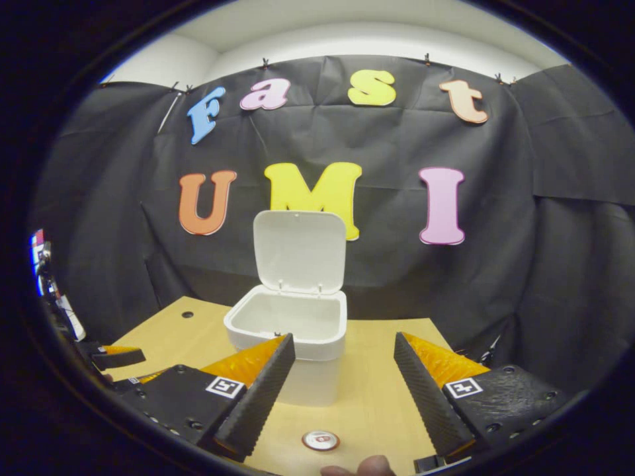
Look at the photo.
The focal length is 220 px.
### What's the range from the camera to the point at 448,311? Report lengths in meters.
0.676

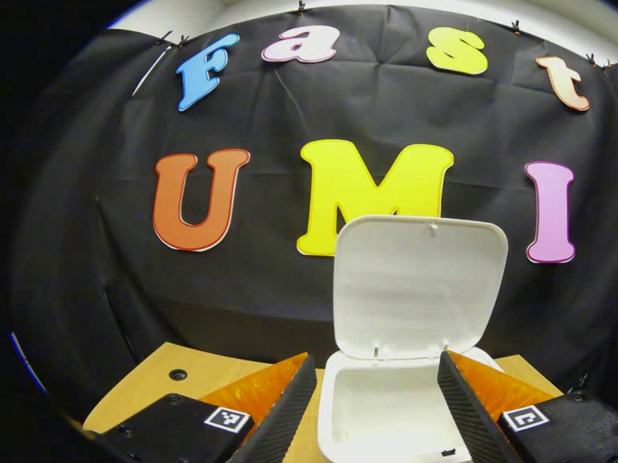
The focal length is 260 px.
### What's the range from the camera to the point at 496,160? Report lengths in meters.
0.485

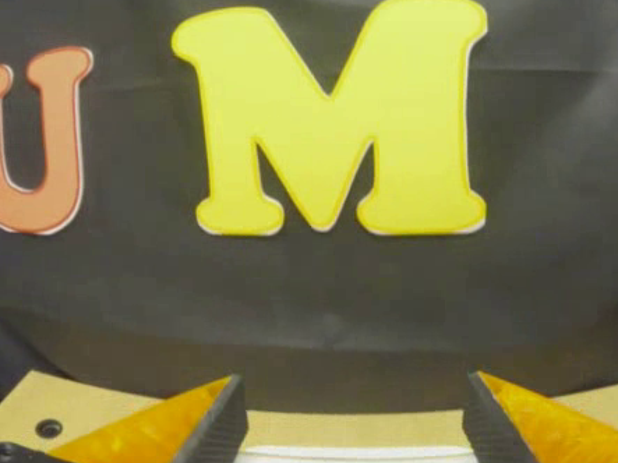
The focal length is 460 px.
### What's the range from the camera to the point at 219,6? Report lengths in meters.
0.443

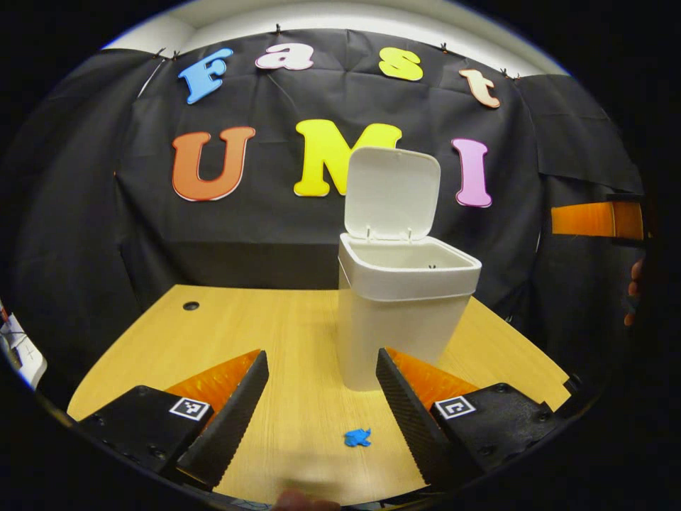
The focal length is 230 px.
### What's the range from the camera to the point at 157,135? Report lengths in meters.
0.572

